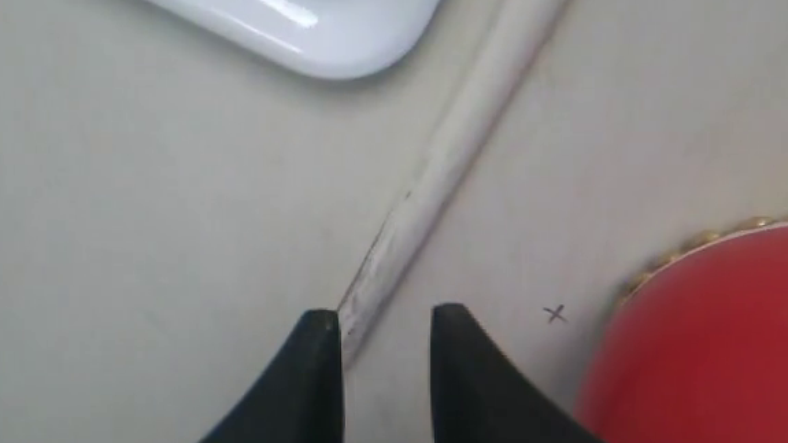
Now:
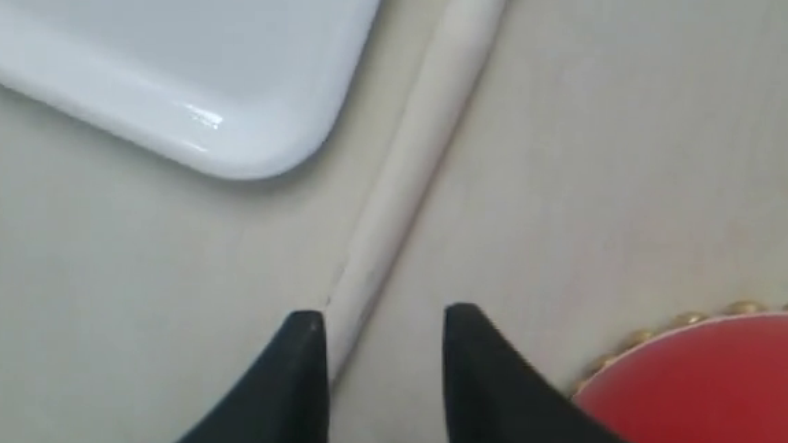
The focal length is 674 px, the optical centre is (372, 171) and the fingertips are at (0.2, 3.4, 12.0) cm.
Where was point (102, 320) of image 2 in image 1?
[193, 205]
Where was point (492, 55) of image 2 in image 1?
out of view
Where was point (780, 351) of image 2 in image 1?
out of view
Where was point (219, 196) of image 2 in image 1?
[309, 93]
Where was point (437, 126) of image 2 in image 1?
[530, 32]
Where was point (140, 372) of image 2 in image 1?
[228, 254]
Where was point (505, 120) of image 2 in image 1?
[598, 26]
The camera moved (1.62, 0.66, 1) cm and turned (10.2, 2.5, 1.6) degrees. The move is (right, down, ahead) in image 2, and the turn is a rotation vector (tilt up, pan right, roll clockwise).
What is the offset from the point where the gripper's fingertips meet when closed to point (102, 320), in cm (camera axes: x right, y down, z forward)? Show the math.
In image 1: (193, 205)
Lens distortion: small
Corrected for the turn = (193, 205) rotated by (-10.2, -2.5, -1.6) degrees = (159, 335)
Disparity in x = 159 - 102 = 57 px
Pixels from centre = 159 - 372 = -213 px
Depth = (focal length · move right - pixels from centre · move ahead) / disparity = (674 · 1.62 - (-213) · 1) / 57 = (1091.88 - (-213)) / 57 = 1304.88 / 57 = 22.9 cm
Right of the camera = (x - centre x) · depth / focal length = (102 - 372) · 22.9 / 674 = -9.2 cm
Down from the camera = (y - centre y) · depth / focal length = (320 - 171) · 22.9 / 674 = 5.1 cm
Offset = (right, down, depth) - fingertips = (-9.2, 5.1, 22.9) - (0.2, 3.4, 12.0) = (-9.4, 1.7, 10.9) cm
Is that point where the fingertips would close? no
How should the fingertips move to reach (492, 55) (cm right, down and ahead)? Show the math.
In image 1: out of view, so can't triangulate
Estimated depth ≈ 16.7 cm
Right of the camera = (x - centre x) · depth / focal length = (492 - 372) · 16.7 / 674 = 3.0 cm
Down from the camera = (y - centre y) · depth / focal length = (55 - 171) · 16.7 / 674 = -2.9 cm
Offset = (right, down, depth) - fingertips = (3.0, -2.9, 16.7) - (0.2, 3.4, 12.0) = (2.8, -6.3, 4.7) cm
Is that point where the fingertips would close? no
